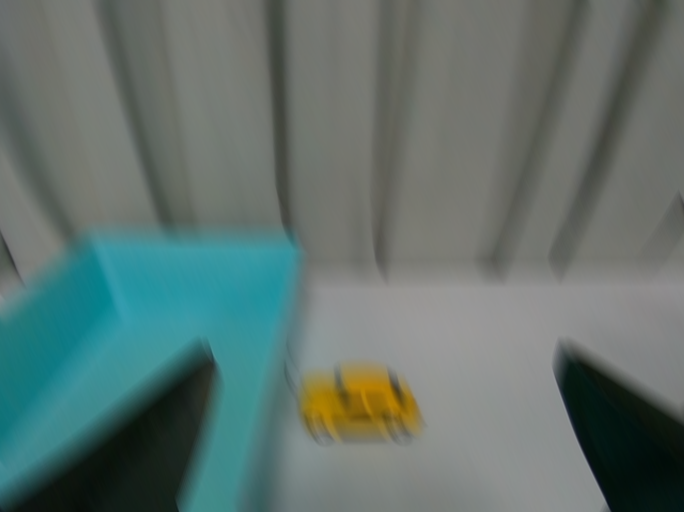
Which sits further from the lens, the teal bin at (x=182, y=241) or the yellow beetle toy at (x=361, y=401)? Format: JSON {"value": "teal bin"}
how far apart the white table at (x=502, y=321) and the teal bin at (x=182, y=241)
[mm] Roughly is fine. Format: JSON {"value_mm": 376}
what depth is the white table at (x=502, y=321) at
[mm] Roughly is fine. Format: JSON {"value_mm": 503}
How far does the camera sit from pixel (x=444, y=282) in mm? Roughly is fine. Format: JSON {"value_mm": 570}
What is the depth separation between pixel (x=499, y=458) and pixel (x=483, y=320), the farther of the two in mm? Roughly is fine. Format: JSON {"value_mm": 150}
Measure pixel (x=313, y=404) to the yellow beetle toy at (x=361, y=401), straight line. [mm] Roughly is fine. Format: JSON {"value_mm": 42}
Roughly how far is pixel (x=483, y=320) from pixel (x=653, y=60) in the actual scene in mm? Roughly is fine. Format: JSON {"value_mm": 321}
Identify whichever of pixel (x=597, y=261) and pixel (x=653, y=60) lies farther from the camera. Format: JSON {"value": "pixel (x=597, y=261)"}
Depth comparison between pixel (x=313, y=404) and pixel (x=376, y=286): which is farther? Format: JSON {"value": "pixel (x=376, y=286)"}
